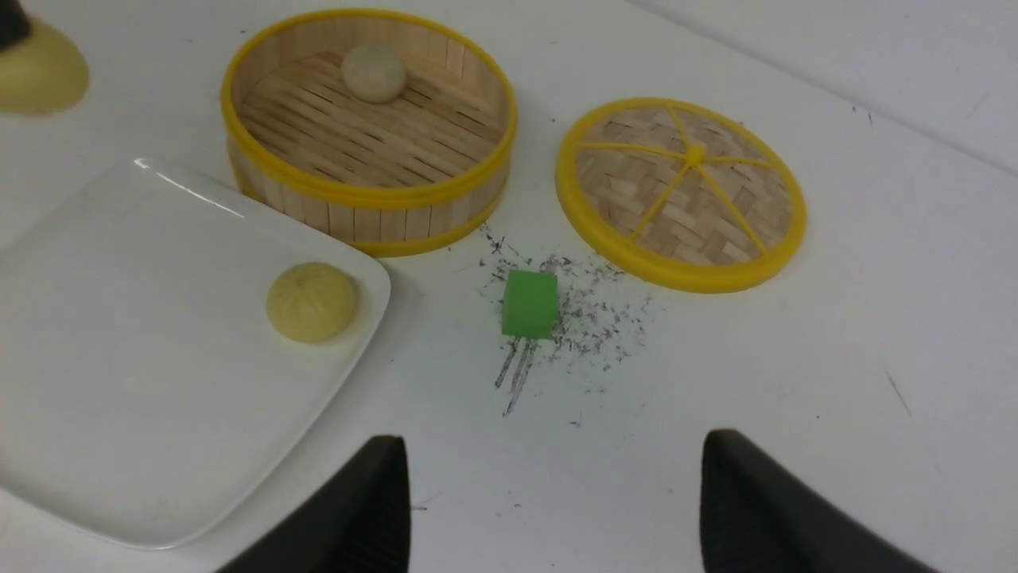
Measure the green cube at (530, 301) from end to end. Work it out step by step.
Real size ≈ 4.7 cm
Edge pixels: (527, 338), (534, 272)
Size in pixels = √((534 - 527)² + (338 - 272)²) = 66 px
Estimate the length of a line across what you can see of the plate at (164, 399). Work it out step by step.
Real size ≈ 24.7 cm
Edge pixels: (74, 526), (236, 191)
Size in pixels = √((236 - 74)² + (526 - 191)²) = 372 px
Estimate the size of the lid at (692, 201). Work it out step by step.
Real size ≈ 21.4 cm
Edge pixels: (563, 144), (797, 248)
Size in pixels = √((797 - 563)² + (248 - 144)²) = 256 px
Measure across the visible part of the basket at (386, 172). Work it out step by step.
Real size ≈ 22.6 cm
Edge pixels: (234, 58), (503, 186)
Size in pixels = √((503 - 234)² + (186 - 58)²) = 298 px
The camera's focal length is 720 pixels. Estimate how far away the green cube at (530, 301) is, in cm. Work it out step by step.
Distance from the camera = focal length · real size / size in pixels = 720 · 4.7 / 66 = 51.3 cm
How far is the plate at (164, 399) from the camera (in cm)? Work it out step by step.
Distance from the camera = focal length · real size / size in pixels = 720 · 24.7 / 372 = 47.8 cm
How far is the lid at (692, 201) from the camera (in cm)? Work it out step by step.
Distance from the camera = focal length · real size / size in pixels = 720 · 21.4 / 256 = 60.2 cm
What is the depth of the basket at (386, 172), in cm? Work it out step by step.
Distance from the camera = focal length · real size / size in pixels = 720 · 22.6 / 298 = 54.6 cm
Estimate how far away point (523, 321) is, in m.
0.50
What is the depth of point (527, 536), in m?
0.43
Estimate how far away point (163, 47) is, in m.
0.64
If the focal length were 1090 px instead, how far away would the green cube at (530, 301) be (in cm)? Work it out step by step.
Distance from the camera = focal length · real size / size in pixels = 1090 · 4.7 / 66 = 77.6 cm
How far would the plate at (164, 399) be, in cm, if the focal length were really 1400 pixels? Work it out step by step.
Distance from the camera = focal length · real size / size in pixels = 1400 · 24.7 / 372 = 93.0 cm
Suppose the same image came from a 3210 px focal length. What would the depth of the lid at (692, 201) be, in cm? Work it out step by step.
Distance from the camera = focal length · real size / size in pixels = 3210 · 21.4 / 256 = 268.3 cm
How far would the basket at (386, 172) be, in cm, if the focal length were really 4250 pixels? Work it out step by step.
Distance from the camera = focal length · real size / size in pixels = 4250 · 22.6 / 298 = 322.3 cm
